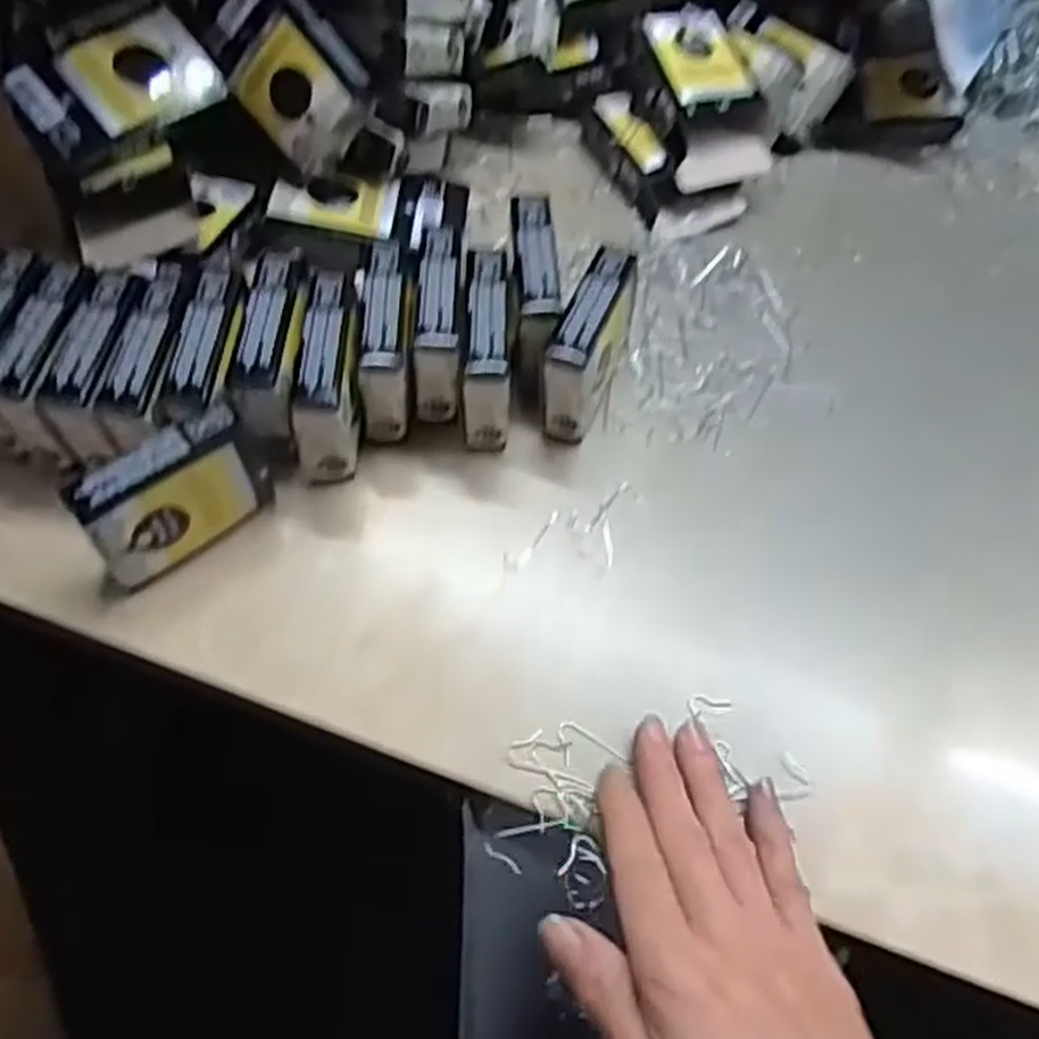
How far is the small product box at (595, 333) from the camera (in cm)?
40.5
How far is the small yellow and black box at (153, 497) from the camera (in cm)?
35.4
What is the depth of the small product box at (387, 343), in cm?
40.3
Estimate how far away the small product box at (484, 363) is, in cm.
40.1
